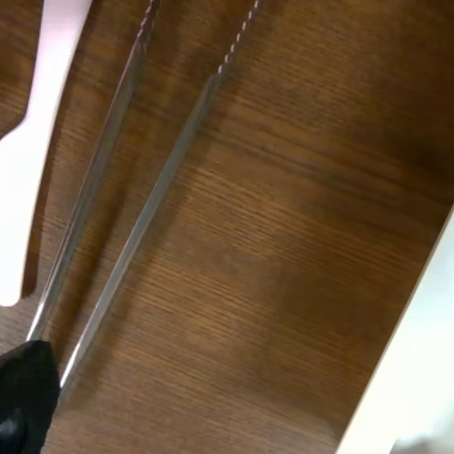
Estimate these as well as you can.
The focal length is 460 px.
Along the approach vector, what's the offset from the TCP to the white plastic knife? -> 10.1 centimeters
The white plastic knife sits on which side of the fingers, left or right? -> left
